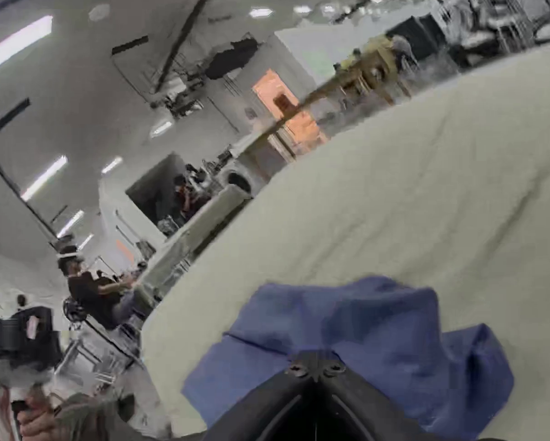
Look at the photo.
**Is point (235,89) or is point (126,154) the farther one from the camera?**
point (235,89)

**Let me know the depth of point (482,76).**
~1.6 feet

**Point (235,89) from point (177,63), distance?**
~7.0 feet

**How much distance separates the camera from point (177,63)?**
~21.9 feet

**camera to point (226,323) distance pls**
~1.3 feet

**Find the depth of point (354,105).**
~20.7 feet

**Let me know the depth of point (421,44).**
~18.0 feet

